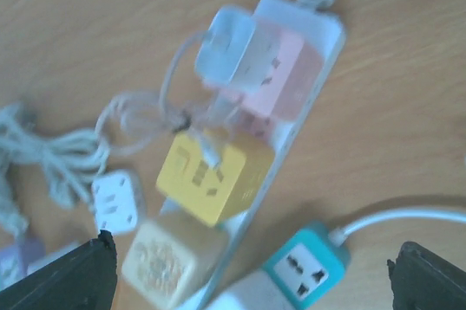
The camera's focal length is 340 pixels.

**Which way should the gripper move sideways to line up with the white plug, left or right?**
Left

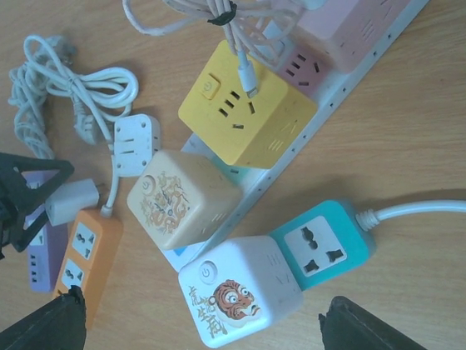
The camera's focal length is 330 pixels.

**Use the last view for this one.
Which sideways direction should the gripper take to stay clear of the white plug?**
Right

